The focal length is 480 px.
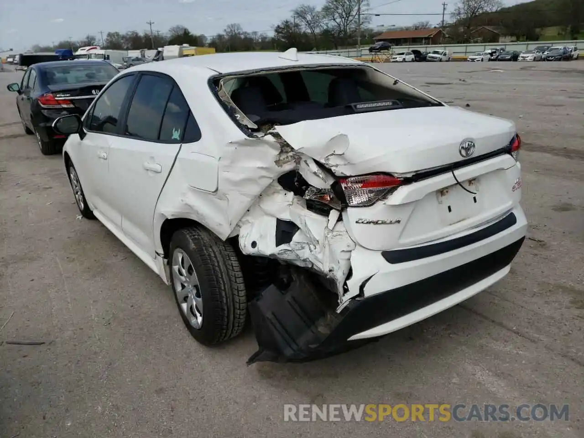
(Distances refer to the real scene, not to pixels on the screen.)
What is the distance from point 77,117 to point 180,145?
7.29ft

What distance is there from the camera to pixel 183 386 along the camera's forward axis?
9.09 feet

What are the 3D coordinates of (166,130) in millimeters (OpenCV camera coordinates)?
(-821, -579, 3156)

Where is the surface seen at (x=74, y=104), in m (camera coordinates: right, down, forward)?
(-4.01, -2.11, 8.88)

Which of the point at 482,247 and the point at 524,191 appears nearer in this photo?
the point at 482,247

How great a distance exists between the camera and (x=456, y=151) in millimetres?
2379

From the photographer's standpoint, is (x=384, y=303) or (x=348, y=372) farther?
(x=348, y=372)

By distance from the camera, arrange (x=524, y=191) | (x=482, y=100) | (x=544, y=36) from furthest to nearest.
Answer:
(x=544, y=36) → (x=482, y=100) → (x=524, y=191)

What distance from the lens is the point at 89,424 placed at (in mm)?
2516

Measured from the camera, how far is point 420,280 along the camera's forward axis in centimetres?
234

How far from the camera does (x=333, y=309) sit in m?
2.40

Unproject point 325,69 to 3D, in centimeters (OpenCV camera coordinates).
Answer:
(25, -109, 353)

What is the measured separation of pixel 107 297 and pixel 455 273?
8.75ft

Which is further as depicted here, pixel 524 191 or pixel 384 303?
pixel 524 191

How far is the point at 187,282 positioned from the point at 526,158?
6.18 meters

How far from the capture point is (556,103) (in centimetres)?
1298

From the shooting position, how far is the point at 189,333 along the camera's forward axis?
3.26m

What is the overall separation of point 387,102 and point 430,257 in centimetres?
120

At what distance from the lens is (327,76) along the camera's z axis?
3.59 metres

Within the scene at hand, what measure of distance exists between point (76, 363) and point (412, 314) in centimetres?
208

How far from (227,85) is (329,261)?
4.67 ft

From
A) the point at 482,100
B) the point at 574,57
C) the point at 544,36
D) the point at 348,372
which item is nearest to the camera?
the point at 348,372

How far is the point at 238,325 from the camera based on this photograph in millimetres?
2893
